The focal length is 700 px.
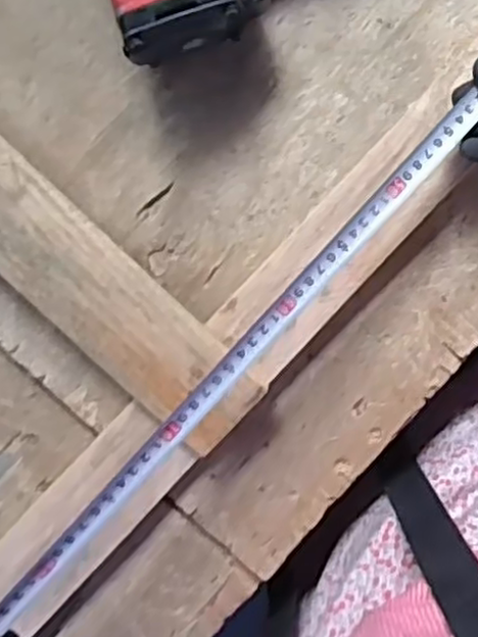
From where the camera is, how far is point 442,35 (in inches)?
17.89

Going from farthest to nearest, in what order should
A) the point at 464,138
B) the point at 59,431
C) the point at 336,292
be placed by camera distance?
the point at 59,431 → the point at 336,292 → the point at 464,138

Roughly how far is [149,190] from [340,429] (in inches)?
8.44

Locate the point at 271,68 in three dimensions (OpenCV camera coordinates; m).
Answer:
(0.021, -0.174, 0.469)

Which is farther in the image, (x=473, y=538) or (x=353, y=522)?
(x=353, y=522)

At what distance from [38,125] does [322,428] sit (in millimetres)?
286

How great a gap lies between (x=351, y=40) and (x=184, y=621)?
0.418 meters

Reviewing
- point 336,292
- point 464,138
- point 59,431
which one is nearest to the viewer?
point 464,138

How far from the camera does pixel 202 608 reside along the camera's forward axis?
0.546 metres

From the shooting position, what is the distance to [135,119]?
0.486m

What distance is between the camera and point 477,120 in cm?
41.5

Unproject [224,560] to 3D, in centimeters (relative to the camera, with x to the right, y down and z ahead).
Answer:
(-0.5, 16.2, 53.9)

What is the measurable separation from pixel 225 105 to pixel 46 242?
146 millimetres

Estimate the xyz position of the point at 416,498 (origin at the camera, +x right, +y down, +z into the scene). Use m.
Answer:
(0.124, 0.121, 0.504)

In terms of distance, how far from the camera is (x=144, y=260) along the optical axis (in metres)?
0.502

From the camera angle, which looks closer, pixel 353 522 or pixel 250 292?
pixel 250 292

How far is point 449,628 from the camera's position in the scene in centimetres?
39.0

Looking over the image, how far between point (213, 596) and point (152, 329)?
0.649 feet

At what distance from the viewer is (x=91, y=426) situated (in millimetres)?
523

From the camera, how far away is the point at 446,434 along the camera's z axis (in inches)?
22.09

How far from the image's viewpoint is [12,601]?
0.453m

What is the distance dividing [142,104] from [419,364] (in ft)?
0.875
